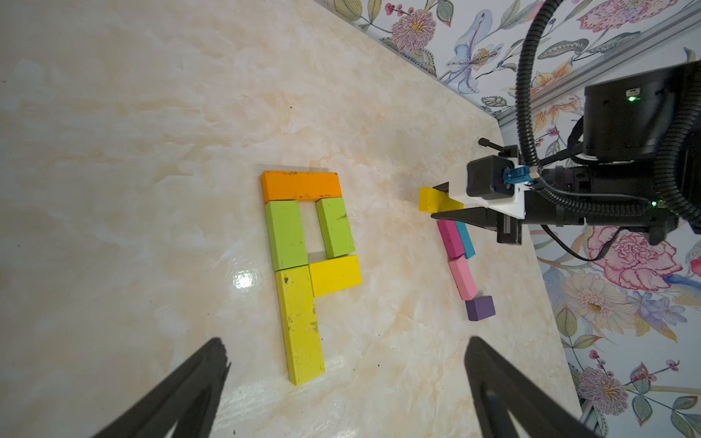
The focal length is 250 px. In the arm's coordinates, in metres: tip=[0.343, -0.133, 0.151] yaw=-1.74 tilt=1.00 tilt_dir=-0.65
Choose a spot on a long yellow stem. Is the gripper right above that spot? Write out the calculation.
Long yellow stem: pixel (302, 325)
Where the gripper would land: (247, 333)
Offset right in the image: about 0.042 m
Offset up in the image: about 0.005 m
Image right, in the arm's axes = (cos(yaw), sin(yaw)) = (cos(-1.74), sin(-1.74)) = (-0.168, -0.986)
Image up, in the arm's axes = (-sin(yaw), cos(yaw)) = (0.986, -0.168)
Move = offset right * image right + offset up * image up = 0.042 * (-0.168, -0.986) + 0.005 * (0.986, -0.168) = (-0.002, -0.042) m
Target = tip + move = (0.343, -0.133) + (-0.002, -0.042) = (0.341, -0.175) m
Distance to move = sqrt((-0.002)^2 + (-0.042)^2) = 0.042 m
Lined up (within 0.02 m)? 0.042 >= 0.02, so no
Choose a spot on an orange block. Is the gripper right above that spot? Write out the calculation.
Orange block: pixel (302, 186)
Where the gripper would land: (247, 333)
Offset right in the image: about 0.032 m
Offset up in the image: about 0.128 m
Image right, in the arm's axes = (cos(yaw), sin(yaw)) = (cos(-1.74), sin(-1.74)) = (-0.168, -0.986)
Image up, in the arm's axes = (-sin(yaw), cos(yaw)) = (0.986, -0.168)
Move = offset right * image right + offset up * image up = 0.032 * (-0.168, -0.986) + 0.128 * (0.986, -0.168) = (0.121, -0.053) m
Target = tip + move = (0.343, -0.133) + (0.121, -0.053) = (0.464, -0.186) m
Distance to move = sqrt(0.121^2 + (-0.053)^2) = 0.132 m
Lined up (within 0.02 m)? 0.132 >= 0.02, so no
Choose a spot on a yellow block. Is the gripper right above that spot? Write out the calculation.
Yellow block: pixel (432, 199)
Where the gripper would land: (247, 333)
Offset right in the image: about 0.184 m
Offset up in the image: about 0.137 m
Image right, in the arm's axes = (cos(yaw), sin(yaw)) = (cos(-1.74), sin(-1.74)) = (-0.168, -0.986)
Image up, in the arm's axes = (-sin(yaw), cos(yaw)) = (0.986, -0.168)
Move = offset right * image right + offset up * image up = 0.184 * (-0.168, -0.986) + 0.137 * (0.986, -0.168) = (0.104, -0.204) m
Target = tip + move = (0.343, -0.133) + (0.104, -0.204) = (0.447, -0.337) m
Distance to move = sqrt(0.104^2 + (-0.204)^2) = 0.229 m
Lined up (within 0.02 m)? 0.229 >= 0.02, so no
